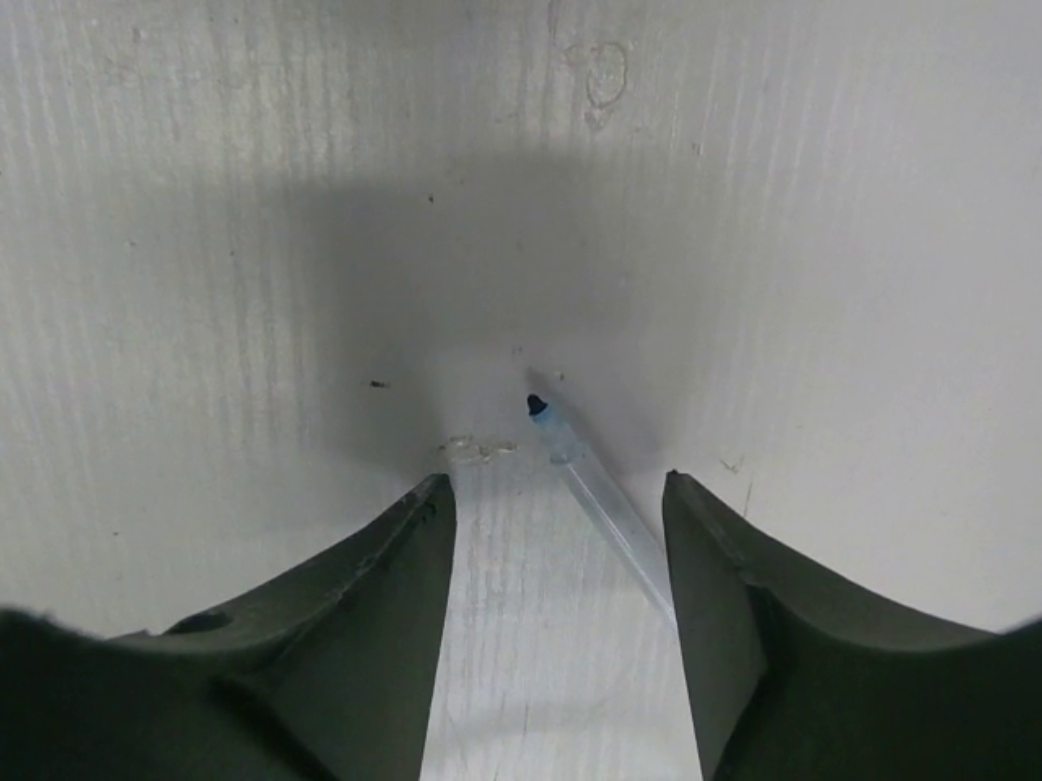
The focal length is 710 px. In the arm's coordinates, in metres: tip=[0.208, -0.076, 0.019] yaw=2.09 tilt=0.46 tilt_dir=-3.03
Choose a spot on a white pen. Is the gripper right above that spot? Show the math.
White pen: pixel (591, 484)
Where the gripper would land: (553, 460)
Gap right in the picture ≈ 0.009 m
Gap up in the picture ≈ -0.007 m
Picture right, in the arm's axes = (cos(yaw), sin(yaw)) = (cos(2.09), sin(2.09)) = (-0.496, 0.868)
Picture up, in the arm's axes = (-sin(yaw), cos(yaw)) = (-0.868, -0.496)
Move = gap right × picture right + gap up × picture up = 0.009 × (-0.496, 0.868) + (-0.007) × (-0.868, -0.496) = (0.002, 0.011) m
Target = tip + move = (0.208, -0.076) + (0.002, 0.011) = (0.210, -0.065) m
Distance to move = √(0.002² + 0.011²) = 0.011 m
Lined up (within 0.02 m)? 0.011 < 0.02, so yes
